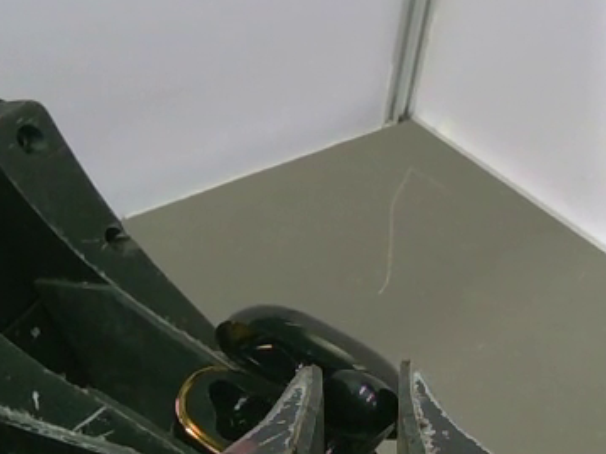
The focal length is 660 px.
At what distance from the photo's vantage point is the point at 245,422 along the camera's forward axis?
0.159 m

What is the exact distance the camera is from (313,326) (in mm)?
161

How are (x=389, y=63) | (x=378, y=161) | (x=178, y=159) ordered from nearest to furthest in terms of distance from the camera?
(x=178, y=159) < (x=378, y=161) < (x=389, y=63)

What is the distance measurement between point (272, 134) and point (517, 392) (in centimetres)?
44.9

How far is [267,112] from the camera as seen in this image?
83.4cm

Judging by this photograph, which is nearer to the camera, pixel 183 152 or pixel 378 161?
pixel 183 152

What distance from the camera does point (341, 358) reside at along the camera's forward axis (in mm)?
153

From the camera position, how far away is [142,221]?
2.367 ft

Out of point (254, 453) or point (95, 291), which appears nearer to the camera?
point (254, 453)

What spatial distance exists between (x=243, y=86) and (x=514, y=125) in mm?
338

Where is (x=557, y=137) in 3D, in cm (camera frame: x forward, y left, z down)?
(78.8, -31.0, -10.9)

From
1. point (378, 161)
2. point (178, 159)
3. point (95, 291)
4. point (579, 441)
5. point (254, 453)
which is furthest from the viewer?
point (378, 161)

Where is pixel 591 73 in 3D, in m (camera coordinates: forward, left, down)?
(0.728, -0.324, -0.173)

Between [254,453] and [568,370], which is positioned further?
[568,370]

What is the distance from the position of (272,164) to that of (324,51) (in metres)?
0.153

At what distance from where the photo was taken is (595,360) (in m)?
0.612

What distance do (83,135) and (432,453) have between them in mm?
665

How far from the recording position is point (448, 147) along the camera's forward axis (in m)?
0.896

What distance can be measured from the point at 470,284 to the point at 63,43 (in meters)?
0.452

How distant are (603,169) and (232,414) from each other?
70.5 centimetres

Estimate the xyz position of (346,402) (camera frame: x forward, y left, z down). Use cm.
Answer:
(14.9, -1.0, 4.0)

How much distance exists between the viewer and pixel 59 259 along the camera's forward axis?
0.581ft

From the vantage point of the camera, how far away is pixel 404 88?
952mm
